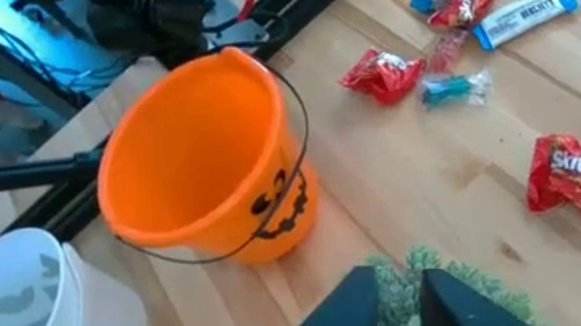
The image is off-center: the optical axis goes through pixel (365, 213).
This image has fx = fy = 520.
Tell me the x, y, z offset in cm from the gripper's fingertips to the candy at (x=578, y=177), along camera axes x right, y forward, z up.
(14.8, 26.9, 4.2)
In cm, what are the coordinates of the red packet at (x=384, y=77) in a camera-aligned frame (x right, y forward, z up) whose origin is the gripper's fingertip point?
(1.1, 38.6, 14.4)
